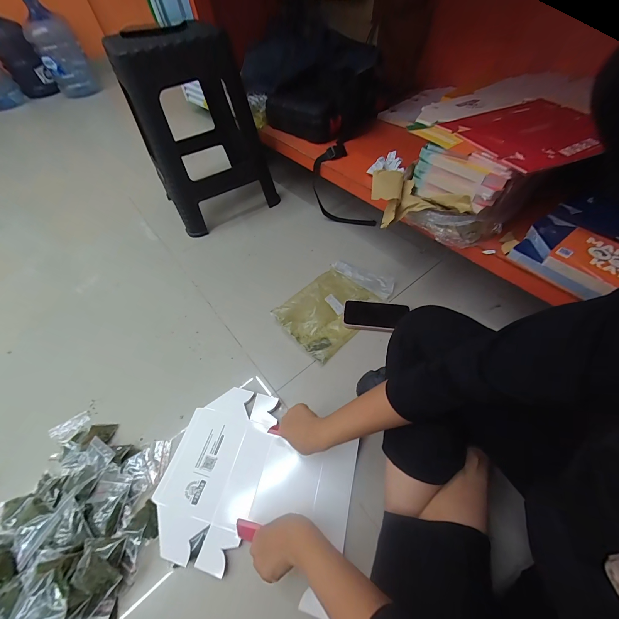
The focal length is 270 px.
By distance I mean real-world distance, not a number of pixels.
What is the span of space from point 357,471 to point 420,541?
16.2 cm

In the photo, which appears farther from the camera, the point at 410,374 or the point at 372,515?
the point at 372,515

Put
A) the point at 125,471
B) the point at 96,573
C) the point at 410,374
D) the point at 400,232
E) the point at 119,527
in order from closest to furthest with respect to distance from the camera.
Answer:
the point at 410,374, the point at 96,573, the point at 119,527, the point at 125,471, the point at 400,232

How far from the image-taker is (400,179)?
1.816 ft

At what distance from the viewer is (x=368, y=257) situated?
2.633 ft

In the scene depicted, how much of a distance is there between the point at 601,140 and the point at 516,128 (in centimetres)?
13.9

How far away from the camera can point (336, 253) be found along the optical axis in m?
0.804

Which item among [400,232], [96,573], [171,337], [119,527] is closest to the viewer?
[96,573]

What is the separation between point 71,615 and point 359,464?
0.474m

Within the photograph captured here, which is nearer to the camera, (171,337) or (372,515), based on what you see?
(372,515)

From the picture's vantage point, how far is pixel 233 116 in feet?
2.758

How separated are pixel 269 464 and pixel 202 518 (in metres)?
0.138

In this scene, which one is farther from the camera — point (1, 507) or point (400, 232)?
point (400, 232)

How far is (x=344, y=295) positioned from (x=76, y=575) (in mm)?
703

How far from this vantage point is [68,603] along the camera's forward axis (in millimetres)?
386

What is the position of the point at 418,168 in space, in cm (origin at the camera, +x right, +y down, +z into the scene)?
(21.9, -28.3, 53.4)

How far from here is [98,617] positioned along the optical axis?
394 mm

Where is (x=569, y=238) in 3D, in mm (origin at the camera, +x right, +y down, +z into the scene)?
(474, -130, 487)

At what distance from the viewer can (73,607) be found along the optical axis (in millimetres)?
386

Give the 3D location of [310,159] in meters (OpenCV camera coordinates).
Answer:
(0.002, -0.467, 0.831)

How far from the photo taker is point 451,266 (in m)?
0.740

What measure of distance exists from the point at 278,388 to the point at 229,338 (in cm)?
19.4

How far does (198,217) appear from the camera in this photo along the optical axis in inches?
35.64
